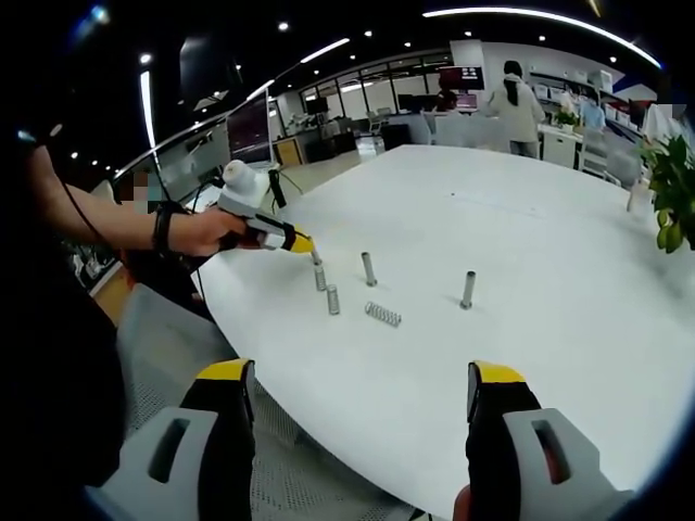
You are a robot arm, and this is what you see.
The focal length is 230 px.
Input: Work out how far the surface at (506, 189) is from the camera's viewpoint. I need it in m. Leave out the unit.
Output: 0.521
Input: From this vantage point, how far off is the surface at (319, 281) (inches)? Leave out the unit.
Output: 14.9
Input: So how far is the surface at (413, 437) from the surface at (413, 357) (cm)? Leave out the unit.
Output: 9.6
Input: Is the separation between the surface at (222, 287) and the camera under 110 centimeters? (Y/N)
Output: Y
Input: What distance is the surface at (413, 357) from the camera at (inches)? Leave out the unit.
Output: 9.7
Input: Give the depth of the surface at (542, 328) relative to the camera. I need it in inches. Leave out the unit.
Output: 8.5
